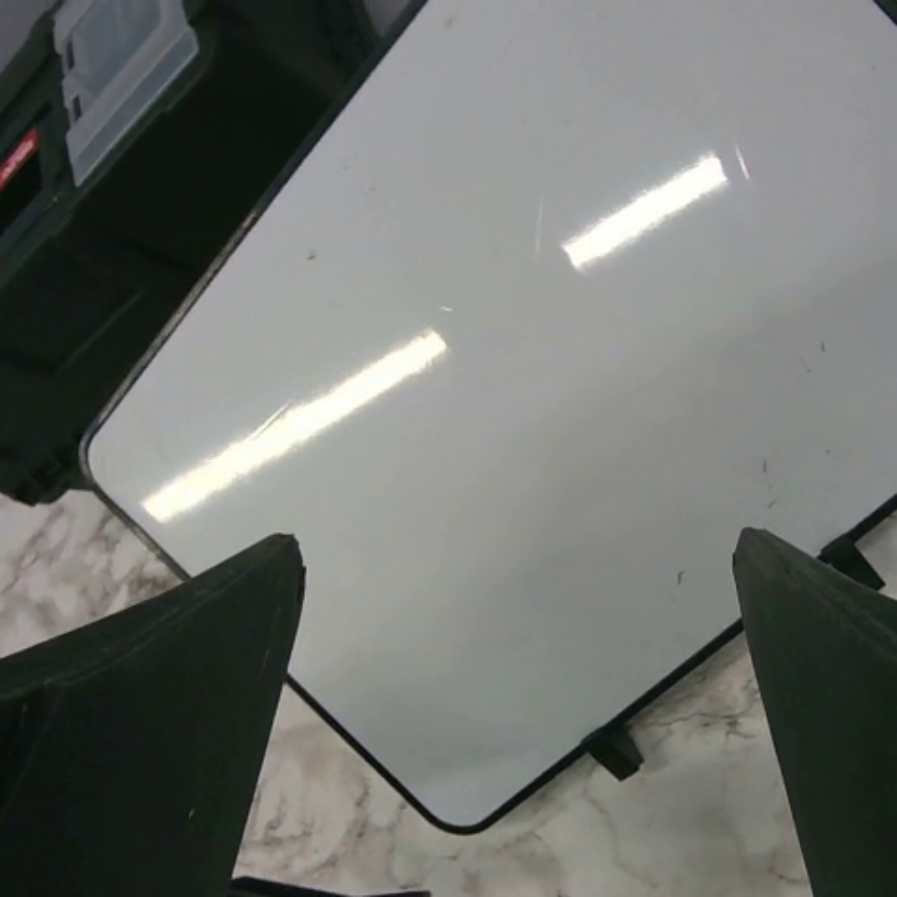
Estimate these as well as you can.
How far must the end effector move forward until its tips are level with the red label? Answer: The approach-axis offset between the TCP and the red label is 326 mm.
Left or right of the gripper: the red label? Answer: For alignment with the red label, the direction of travel is left.
